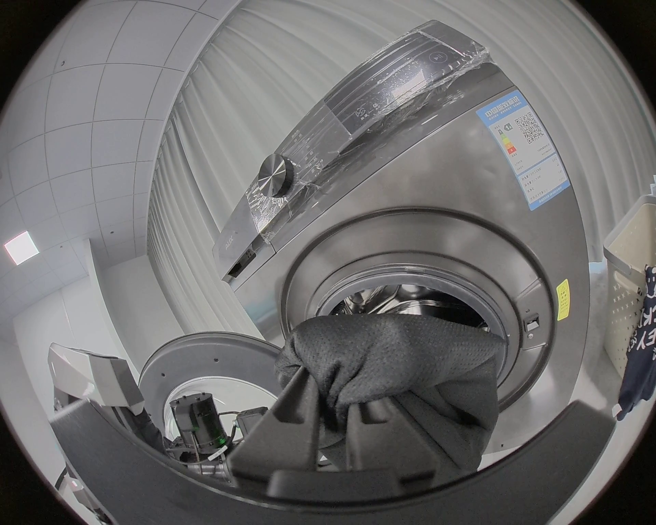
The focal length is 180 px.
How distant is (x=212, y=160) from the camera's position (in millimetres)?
988

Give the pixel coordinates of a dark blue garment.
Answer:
(639, 335)

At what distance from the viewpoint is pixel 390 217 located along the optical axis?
186 mm

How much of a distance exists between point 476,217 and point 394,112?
13.0 cm

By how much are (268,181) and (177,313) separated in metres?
3.676

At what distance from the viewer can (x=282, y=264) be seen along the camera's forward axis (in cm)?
27.6

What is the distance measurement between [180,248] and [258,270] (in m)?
2.036

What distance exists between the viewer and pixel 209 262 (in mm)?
1345

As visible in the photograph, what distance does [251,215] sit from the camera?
27.1 cm

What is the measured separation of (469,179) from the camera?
132 millimetres

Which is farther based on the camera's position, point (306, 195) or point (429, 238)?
point (306, 195)

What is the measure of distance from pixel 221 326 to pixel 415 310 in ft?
6.171

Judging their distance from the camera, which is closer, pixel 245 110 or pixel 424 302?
pixel 424 302

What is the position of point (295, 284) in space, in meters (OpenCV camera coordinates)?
(-0.056, 0.038, 0.294)

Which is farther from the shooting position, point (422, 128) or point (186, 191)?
point (186, 191)

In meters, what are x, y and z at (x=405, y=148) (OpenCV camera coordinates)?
(0.075, -0.112, 0.149)

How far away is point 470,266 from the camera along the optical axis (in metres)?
0.165

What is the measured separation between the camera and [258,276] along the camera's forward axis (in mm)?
317
